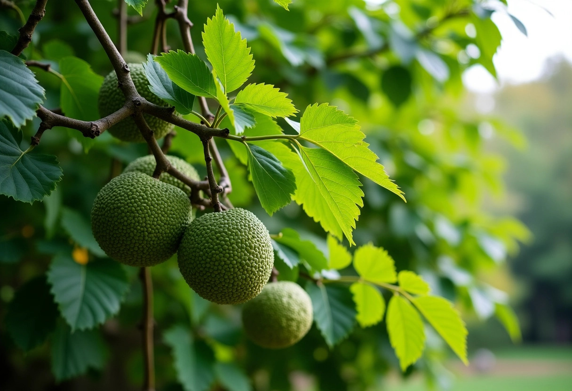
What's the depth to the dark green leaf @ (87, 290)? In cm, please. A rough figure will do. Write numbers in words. Eighty-five centimetres
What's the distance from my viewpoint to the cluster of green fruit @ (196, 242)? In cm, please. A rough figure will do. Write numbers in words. Sixty-one centimetres
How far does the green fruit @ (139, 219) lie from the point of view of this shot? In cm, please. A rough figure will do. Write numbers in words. Sixty-one centimetres
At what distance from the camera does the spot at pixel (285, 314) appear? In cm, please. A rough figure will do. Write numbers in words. Seventy-five centimetres
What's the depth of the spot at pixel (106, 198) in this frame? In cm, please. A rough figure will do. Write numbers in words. Sixty-two centimetres
